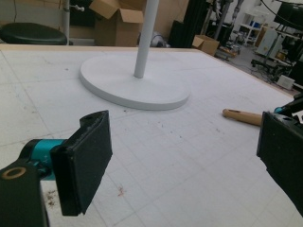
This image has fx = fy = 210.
Prompt: In this picture, how far from the camera is the surface at (59,15)? Use a full sentence.
Response: The z-distance from the camera to the surface at (59,15) is 183.5cm.

Prompt: Does the surface at (73,13) appear deeper in the image than the surface at (149,85)? Write 1 for yes and 0 for no.
Response: 1

Prompt: Distance between the surface at (102,102) and the handle at (241,116) please
Use a full sentence.
Response: The estimated distance from the handle at (241,116) to the surface at (102,102) is 23.4cm.

